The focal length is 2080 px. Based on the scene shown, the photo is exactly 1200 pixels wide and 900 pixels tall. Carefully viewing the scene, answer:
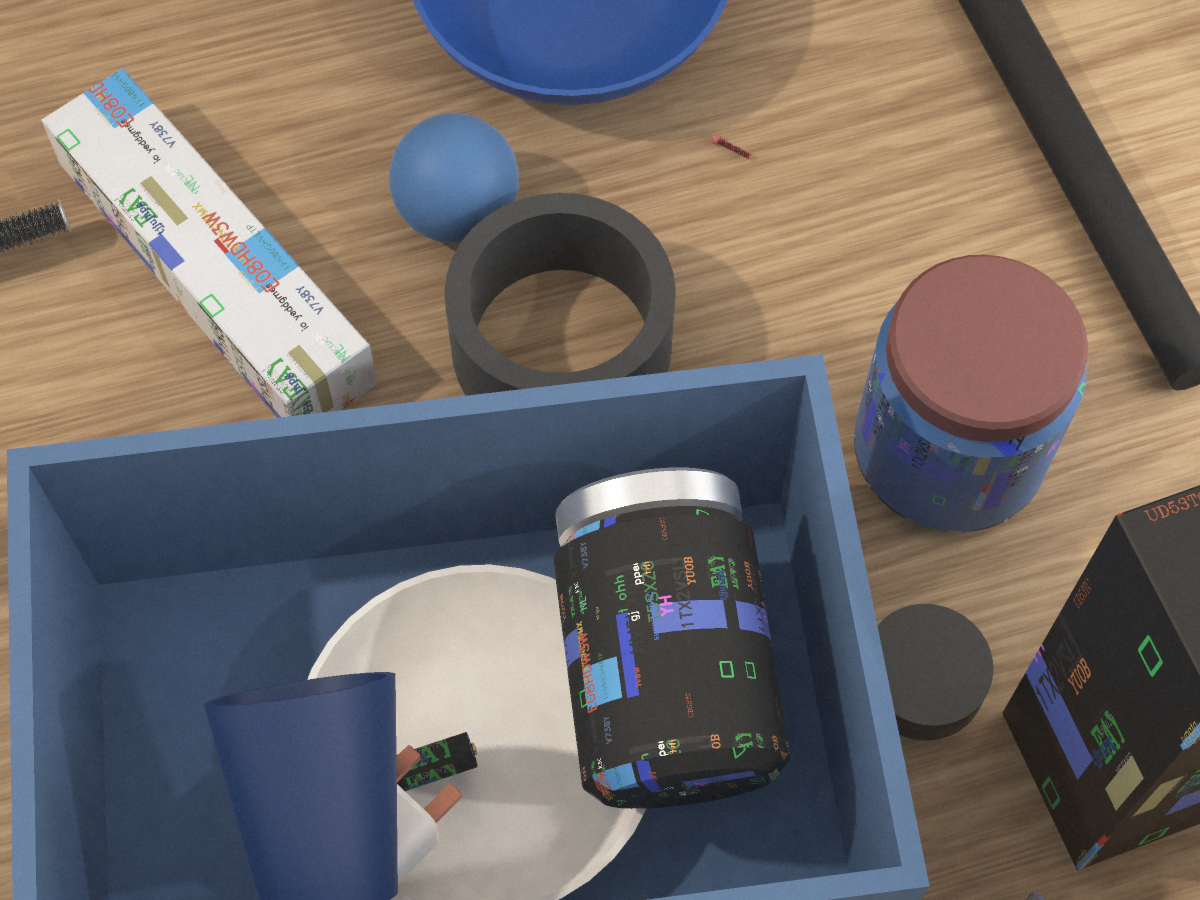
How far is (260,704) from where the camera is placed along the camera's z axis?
693 mm

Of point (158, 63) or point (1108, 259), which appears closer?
point (1108, 259)

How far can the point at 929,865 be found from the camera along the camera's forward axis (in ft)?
2.663

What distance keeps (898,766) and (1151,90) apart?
1.342ft

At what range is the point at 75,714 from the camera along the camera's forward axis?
78.1 cm

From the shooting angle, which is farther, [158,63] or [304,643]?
[158,63]

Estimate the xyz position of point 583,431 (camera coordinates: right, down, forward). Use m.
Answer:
(-0.006, -0.007, 0.786)

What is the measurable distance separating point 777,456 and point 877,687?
14.1cm

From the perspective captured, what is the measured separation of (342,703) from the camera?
2.288 feet

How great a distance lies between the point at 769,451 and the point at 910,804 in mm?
177

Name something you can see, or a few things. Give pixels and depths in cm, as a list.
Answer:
- jar [667,641]: 73.2 cm
- cup [314,784]: 69.6 cm

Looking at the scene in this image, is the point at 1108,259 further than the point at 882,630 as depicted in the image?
Yes

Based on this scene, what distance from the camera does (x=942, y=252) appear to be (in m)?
0.929

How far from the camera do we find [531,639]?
83.6 cm

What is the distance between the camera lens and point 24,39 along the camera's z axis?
0.976m

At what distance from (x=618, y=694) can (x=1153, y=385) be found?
309 millimetres

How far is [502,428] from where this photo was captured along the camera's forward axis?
77.5 cm

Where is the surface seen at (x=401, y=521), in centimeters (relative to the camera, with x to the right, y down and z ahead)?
(-8.0, 2.9, 84.0)
